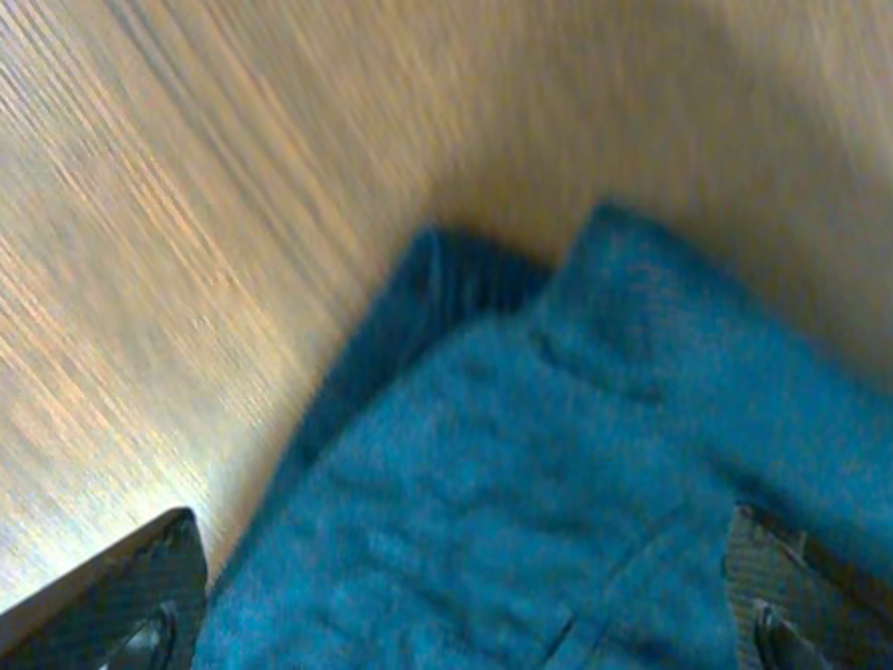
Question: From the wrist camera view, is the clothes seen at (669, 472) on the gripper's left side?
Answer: No

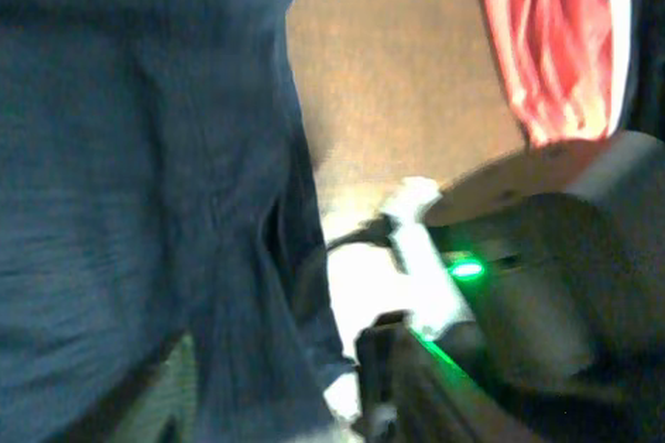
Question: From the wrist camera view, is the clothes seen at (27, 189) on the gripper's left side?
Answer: Yes

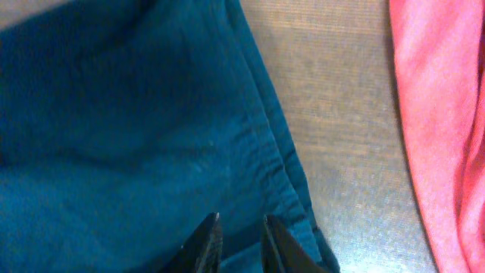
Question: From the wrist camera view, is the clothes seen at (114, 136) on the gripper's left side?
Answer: Yes

